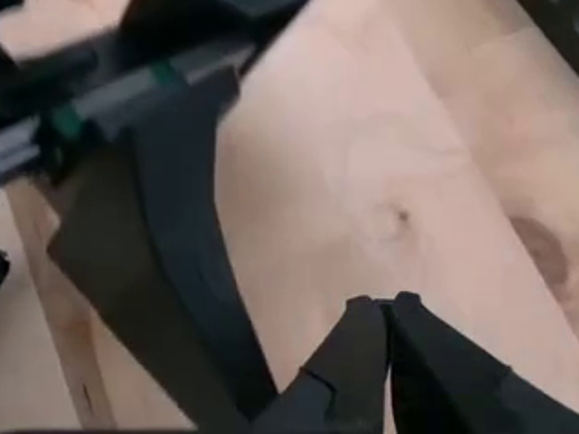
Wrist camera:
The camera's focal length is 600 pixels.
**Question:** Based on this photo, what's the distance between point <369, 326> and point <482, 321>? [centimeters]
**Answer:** 8.8

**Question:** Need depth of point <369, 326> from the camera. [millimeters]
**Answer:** 89

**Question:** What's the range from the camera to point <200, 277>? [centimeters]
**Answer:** 10.7

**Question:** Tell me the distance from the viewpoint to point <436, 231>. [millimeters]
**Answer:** 173

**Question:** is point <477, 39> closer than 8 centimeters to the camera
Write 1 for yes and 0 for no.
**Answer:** 0

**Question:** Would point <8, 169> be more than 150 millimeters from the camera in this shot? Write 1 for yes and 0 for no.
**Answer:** 0

